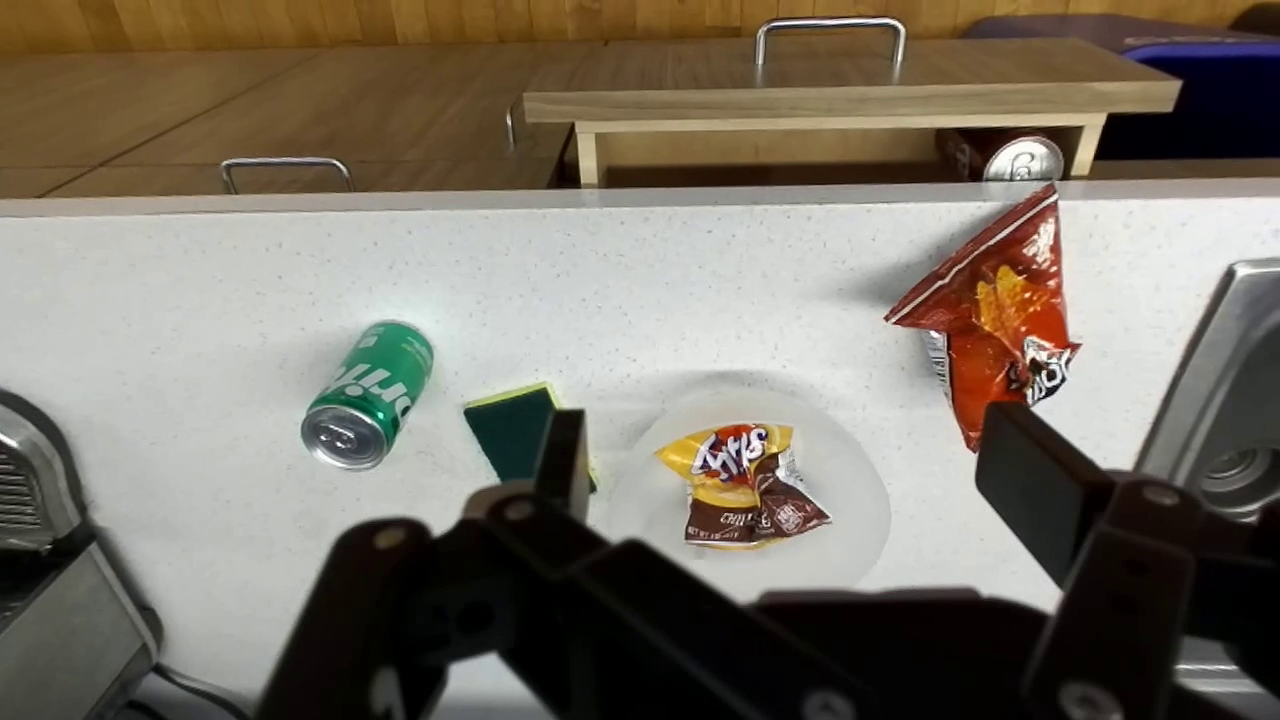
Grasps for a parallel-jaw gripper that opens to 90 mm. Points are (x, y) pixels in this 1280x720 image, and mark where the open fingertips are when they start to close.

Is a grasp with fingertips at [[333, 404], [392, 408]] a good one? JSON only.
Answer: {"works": false, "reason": "too_narrow"}

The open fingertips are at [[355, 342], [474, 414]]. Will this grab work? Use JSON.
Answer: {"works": false, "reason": "misses"}

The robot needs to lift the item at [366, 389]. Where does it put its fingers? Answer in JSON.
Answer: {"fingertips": [[306, 382], [414, 435]]}

